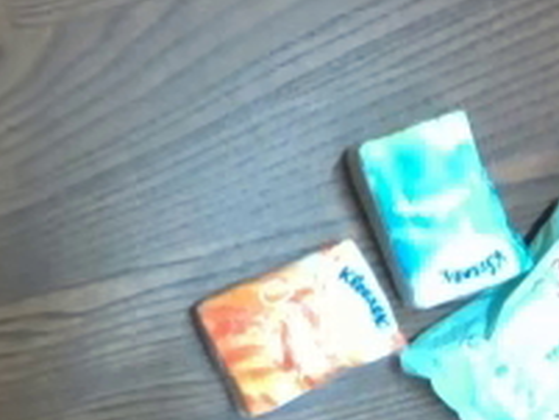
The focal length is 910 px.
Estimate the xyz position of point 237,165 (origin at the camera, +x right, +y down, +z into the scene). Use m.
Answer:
(-0.020, -0.021, 0.427)

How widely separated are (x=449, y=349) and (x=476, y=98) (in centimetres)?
11.8

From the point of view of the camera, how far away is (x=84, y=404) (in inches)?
15.94

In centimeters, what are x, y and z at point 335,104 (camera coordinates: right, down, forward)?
(2.4, -5.0, 43.7)

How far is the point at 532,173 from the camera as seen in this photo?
0.447m

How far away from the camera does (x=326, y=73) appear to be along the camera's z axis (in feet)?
1.438

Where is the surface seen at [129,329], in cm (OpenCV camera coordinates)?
(-6.8, 5.4, 41.1)

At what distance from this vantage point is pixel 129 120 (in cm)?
42.2

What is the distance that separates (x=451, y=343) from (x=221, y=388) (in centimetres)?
9.9

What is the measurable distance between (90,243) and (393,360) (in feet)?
0.472

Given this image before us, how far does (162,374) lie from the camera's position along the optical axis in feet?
1.351

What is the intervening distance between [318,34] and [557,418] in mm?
193

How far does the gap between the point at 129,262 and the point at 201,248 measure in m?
0.034

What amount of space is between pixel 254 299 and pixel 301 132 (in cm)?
8.6

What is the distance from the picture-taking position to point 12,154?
41.2 cm

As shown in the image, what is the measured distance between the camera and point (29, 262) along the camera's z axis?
40.8 cm

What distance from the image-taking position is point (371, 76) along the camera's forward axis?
1.448 feet

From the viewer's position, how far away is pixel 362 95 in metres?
0.440
